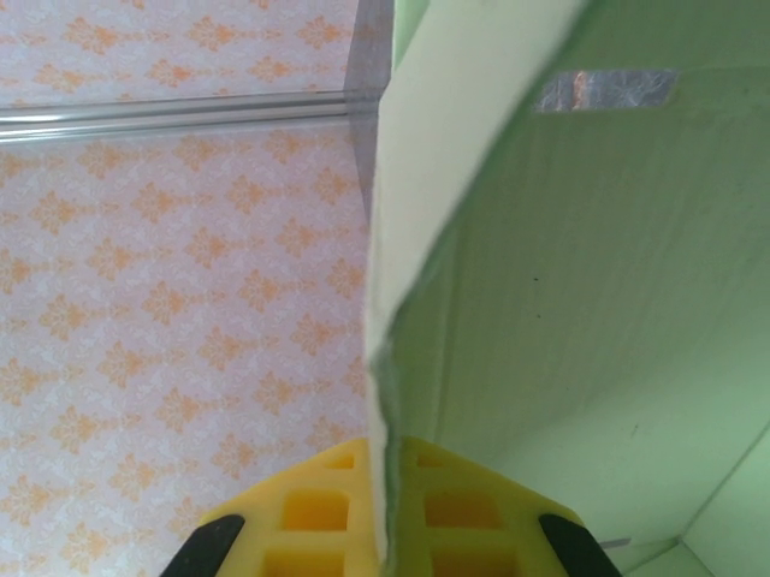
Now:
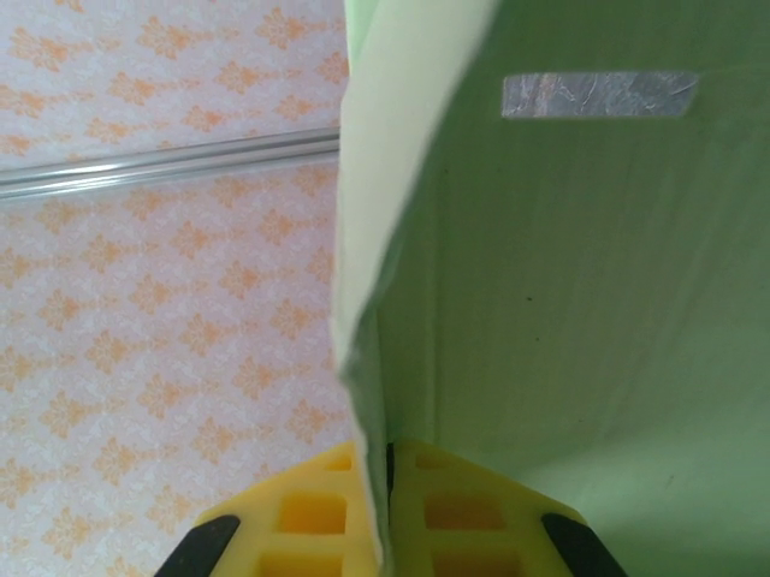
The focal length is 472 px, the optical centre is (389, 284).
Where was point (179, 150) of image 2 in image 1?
[142, 105]
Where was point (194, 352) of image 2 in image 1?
[158, 321]
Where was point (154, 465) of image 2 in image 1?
[116, 434]
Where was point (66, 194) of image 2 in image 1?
[12, 143]
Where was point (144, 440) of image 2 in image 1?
[106, 409]
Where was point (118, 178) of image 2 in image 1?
[72, 130]
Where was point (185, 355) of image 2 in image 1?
[149, 323]
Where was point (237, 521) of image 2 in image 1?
on the gripper
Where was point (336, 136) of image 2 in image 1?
[311, 102]
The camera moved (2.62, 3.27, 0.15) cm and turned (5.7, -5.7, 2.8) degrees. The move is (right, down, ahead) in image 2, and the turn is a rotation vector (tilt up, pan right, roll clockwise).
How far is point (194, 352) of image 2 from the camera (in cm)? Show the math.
In image 1: (158, 321)
Lens distortion: small
Without the rotation = (158, 321) rotated by (-5.7, 5.7, -2.8) degrees = (214, 376)
Parallax in y = 376 - 352 = 24 px
Pixels from centre = 376 - 284 = 92 px
Depth = (focal length * move down - pixels from centre * move ahead) / parallax = (472 * 3.27 - 92 * 0.15) / 24 = (1543.44 - 13.8) / 24 = 1529.64 / 24 = 63.7 cm
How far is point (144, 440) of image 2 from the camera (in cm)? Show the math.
In image 1: (106, 409)
Lens distortion: small
Without the rotation = (106, 409) rotated by (-5.7, 5.7, -2.8) degrees = (166, 465)
Parallax in y = 465 - 440 = 25 px
Pixels from centre = 465 - 284 = 181 px
Depth = (focal length * move down - pixels from centre * move ahead) / parallax = (472 * 3.27 - 181 * 0.15) / 25 = (1543.44 - 27.15) / 25 = 1516.29 / 25 = 60.7 cm
